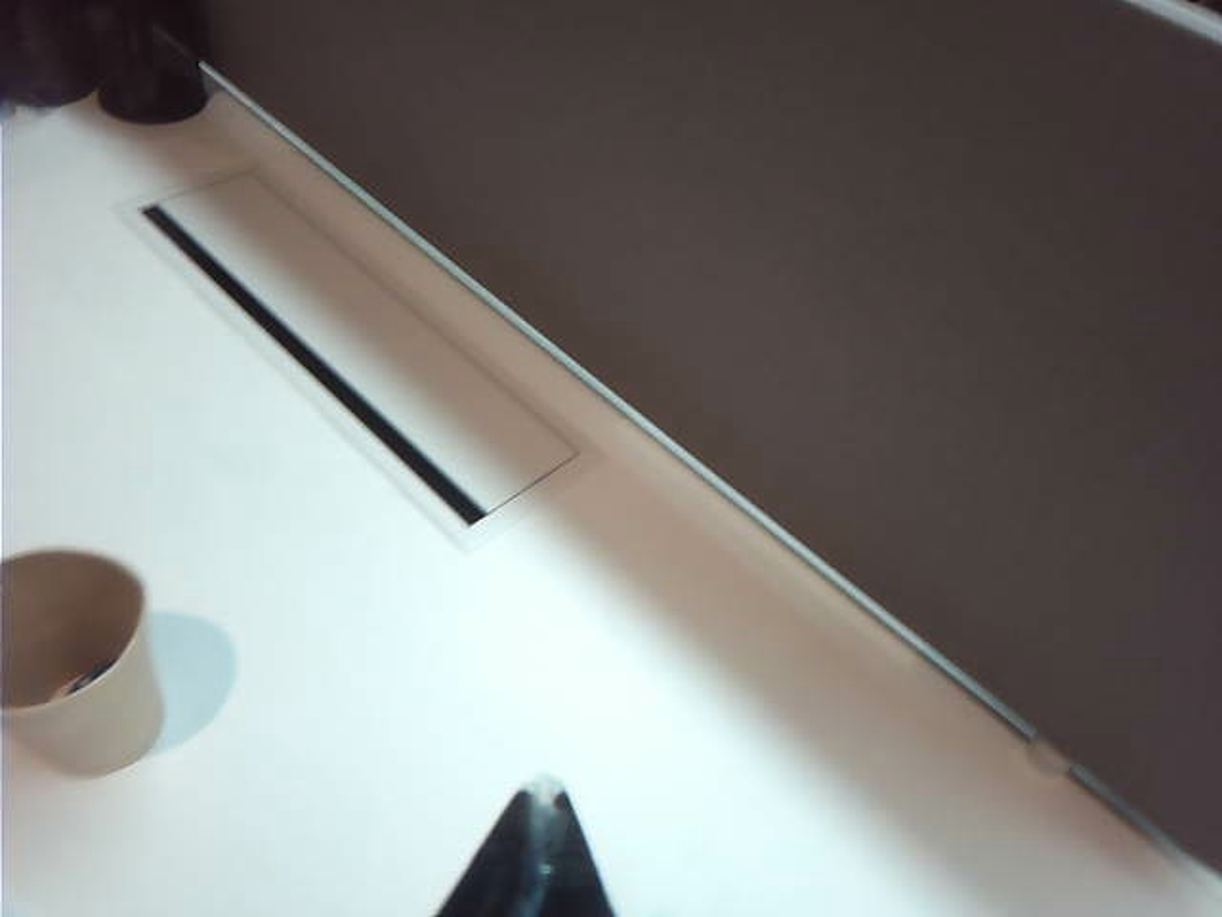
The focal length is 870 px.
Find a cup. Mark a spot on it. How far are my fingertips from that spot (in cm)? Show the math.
Where the fingertips would meet: pixel (540, 794), depth ≈ 9.6 cm
Cup: pixel (83, 696), depth ≈ 32.5 cm
Ahead = object depth − fingertip depth = 32.5 − 9.6 = 22.9 cm
Right of the fingertips ≈ -19.2 cm
Down from the fingertips ≈ 5.3 cm
Distance = √(ahead² + right² + down²) = √(22.9² + (-19.2)² + 5.3²) = 30.4 cm
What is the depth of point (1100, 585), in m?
0.387
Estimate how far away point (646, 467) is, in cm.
56.7
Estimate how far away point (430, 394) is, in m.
0.576
